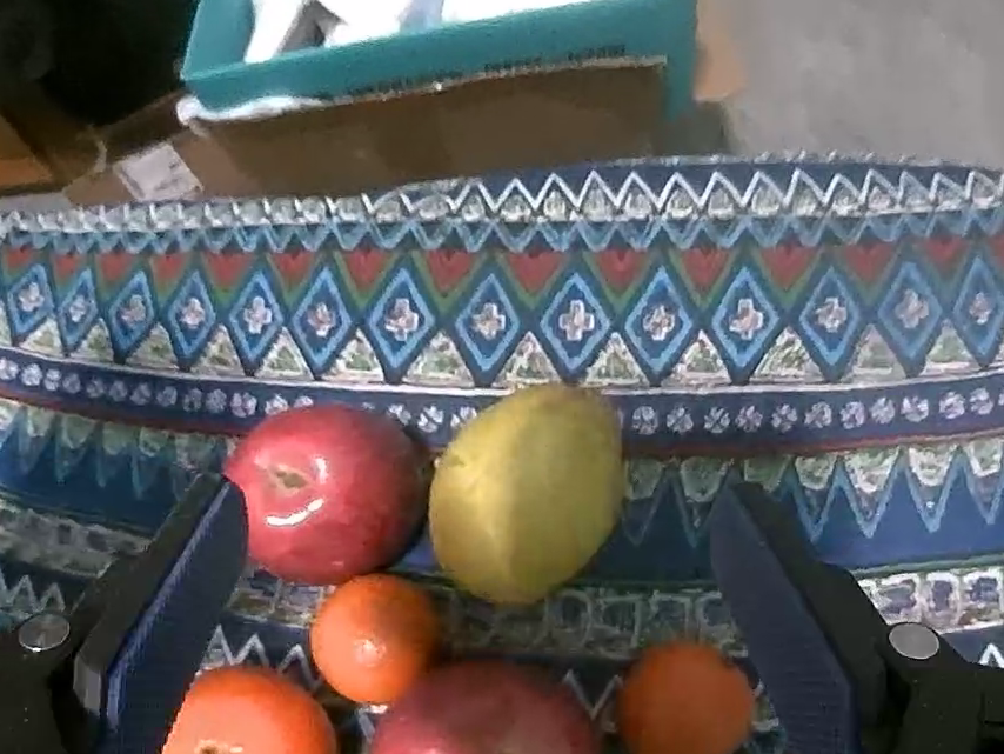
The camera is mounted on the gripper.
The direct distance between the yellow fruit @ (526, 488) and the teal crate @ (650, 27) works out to 32.4 cm.
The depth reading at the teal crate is 42.7 cm.
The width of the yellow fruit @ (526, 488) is 6.3 cm.
